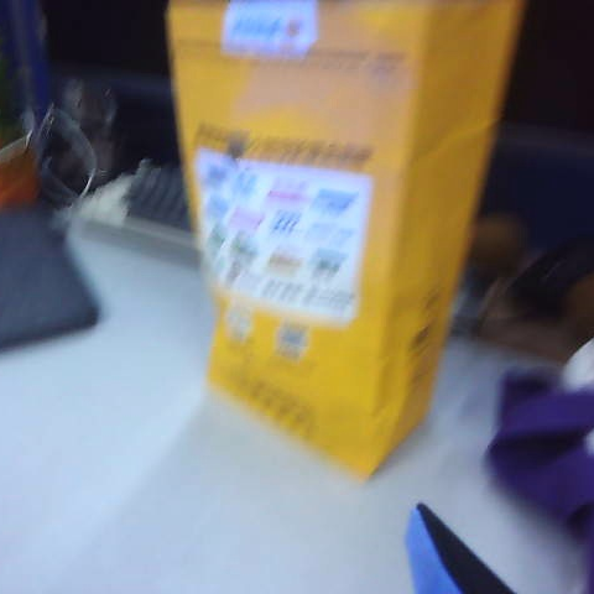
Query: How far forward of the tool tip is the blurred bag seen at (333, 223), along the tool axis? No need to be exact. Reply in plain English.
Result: Only counting the approach direction, the blurred bag seen at (333, 223) is forward of the fingertip plane by 0.22 m.
